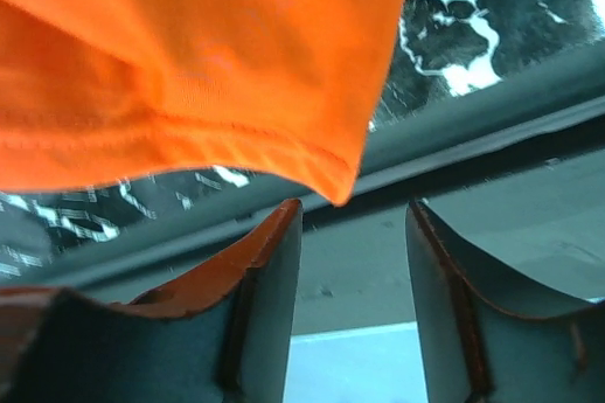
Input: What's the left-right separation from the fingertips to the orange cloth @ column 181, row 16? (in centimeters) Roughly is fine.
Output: left 4
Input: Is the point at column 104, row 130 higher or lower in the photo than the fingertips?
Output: higher
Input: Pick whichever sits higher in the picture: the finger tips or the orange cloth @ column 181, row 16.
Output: the orange cloth @ column 181, row 16
